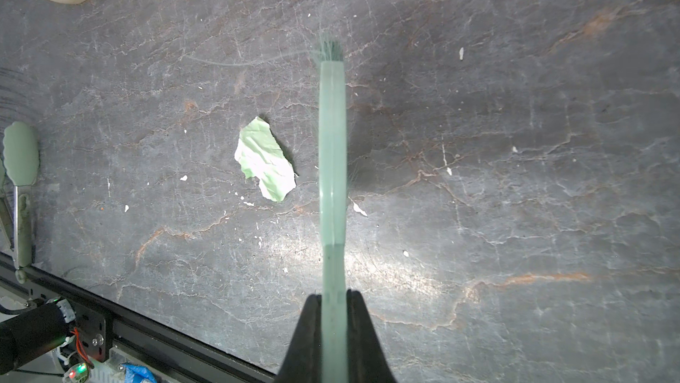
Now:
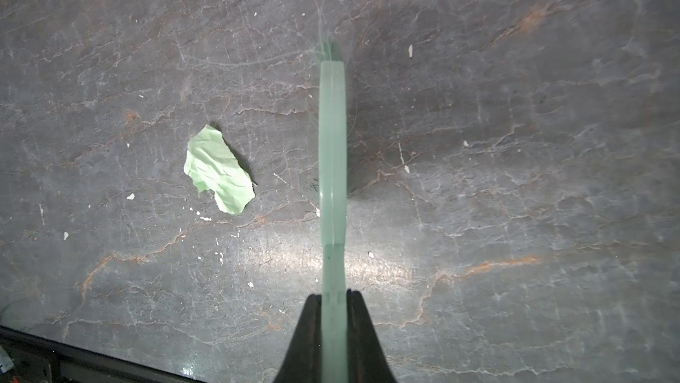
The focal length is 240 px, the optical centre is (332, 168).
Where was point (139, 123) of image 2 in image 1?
[196, 112]
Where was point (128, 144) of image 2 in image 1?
[185, 130]
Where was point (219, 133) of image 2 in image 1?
[267, 125]
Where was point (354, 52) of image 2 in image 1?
[402, 53]
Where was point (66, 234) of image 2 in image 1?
[127, 207]
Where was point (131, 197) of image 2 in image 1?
[184, 178]
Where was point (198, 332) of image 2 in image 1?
[233, 309]
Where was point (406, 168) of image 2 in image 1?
[448, 170]
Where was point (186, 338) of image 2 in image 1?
[222, 313]
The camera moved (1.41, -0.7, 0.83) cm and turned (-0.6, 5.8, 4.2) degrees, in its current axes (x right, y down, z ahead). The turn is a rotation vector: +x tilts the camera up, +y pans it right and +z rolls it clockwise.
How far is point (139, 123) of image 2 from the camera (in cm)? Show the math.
Match in image 1: (196, 112)
Lens distortion: small
With the camera's turn undone = (196, 112) rotated by (0.6, -5.8, -4.2) degrees = (157, 117)
Shift in x = 157 − 139 = 18 px
Pixels from centre = 157 − 332 = -175 px
Depth = (focal length × move right − pixels from centre × move ahead) / shift = (240 × 1.41 − (-175) × 0.83) / 18 = (338.4 − (-145.25)) / 18 = 483.65 / 18 = 26.9 cm
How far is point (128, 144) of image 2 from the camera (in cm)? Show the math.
Match in image 1: (185, 130)
Lens distortion: small
With the camera's turn undone = (185, 130) rotated by (0.6, -5.8, -4.2) degrees = (146, 137)
Shift in x = 146 − 128 = 18 px
Pixels from centre = 146 − 332 = -186 px
Depth = (focal length × move right − pixels from centre × move ahead) / shift = (240 × 1.41 − (-186) × 0.83) / 18 = (338.4 − (-154.38)) / 18 = 492.78 / 18 = 27.4 cm
